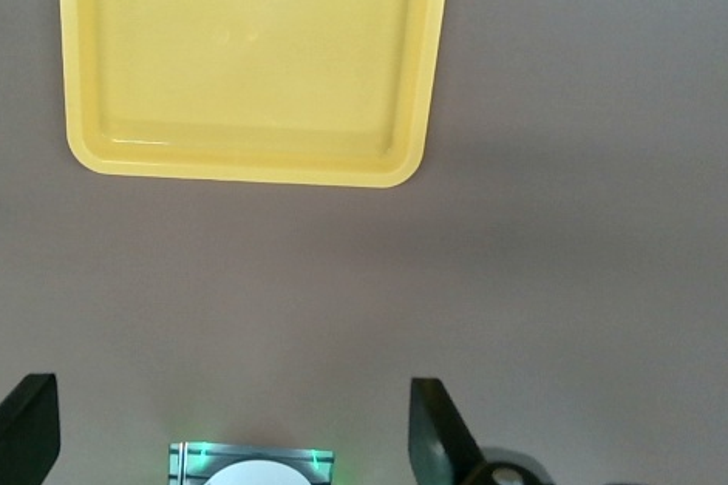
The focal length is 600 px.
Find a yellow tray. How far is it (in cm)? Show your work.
Position in the image: (252, 25)
Edge pixels: (61, 17), (439, 41)
Size in pixels = sqrt((439 - 61)^2 + (41 - 17)^2) = 379 px
Physical size: about 33.5 cm
Distance from the camera = focal length * physical size / size in pixels = 600 * 33.5 / 379 = 53.0 cm
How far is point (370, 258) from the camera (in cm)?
63.1
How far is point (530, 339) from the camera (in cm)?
66.8
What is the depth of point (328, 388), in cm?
68.3
